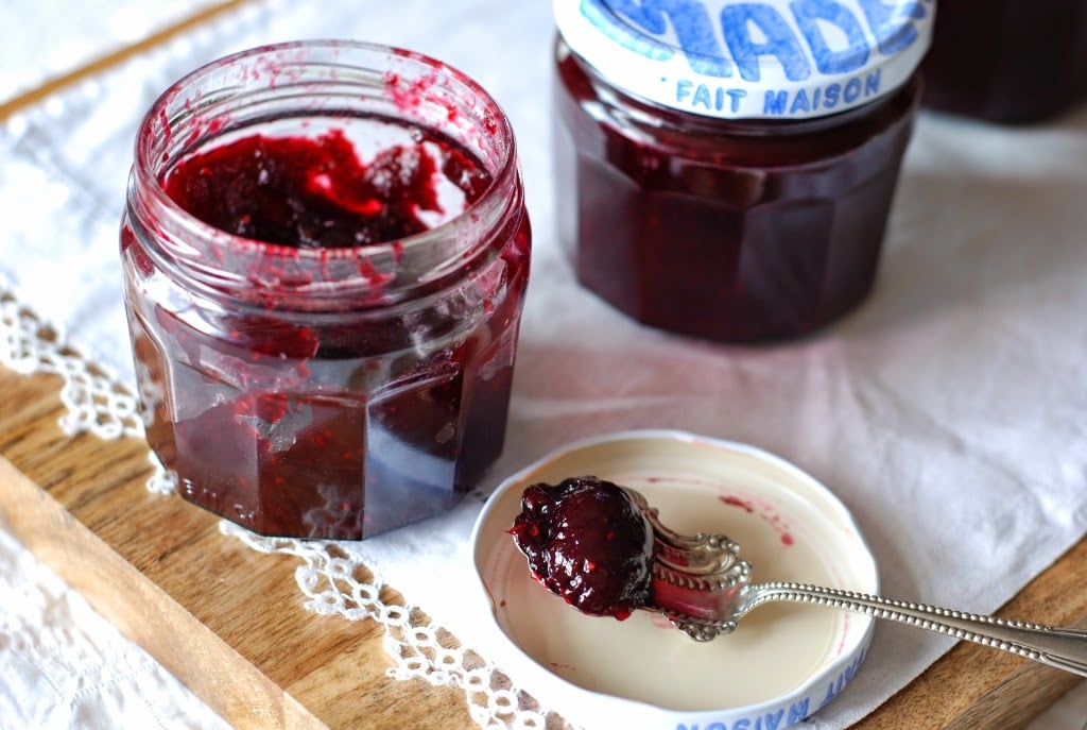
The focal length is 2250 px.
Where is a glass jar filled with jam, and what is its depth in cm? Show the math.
Pixel: (325, 286)
Endpoints: (325, 43), (325, 535)
Size in pixels = 535 - 43 = 492 px
Real size ≈ 10.1 cm
Depth = focal length · real size / size in pixels = 2250 · 10.1 / 492 = 46.2 cm
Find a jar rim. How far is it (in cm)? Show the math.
Pixel: (286, 72)
Endpoints: (136, 150), (511, 128)
Size in pixels = √((511 - 136)² + (150 - 128)²) = 376 px
Real size ≈ 7.8 cm
Depth = focal length · real size / size in pixels = 2250 · 7.8 / 376 = 46.7 cm
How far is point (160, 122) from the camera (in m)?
0.466
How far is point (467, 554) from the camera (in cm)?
46.6
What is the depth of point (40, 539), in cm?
49.7
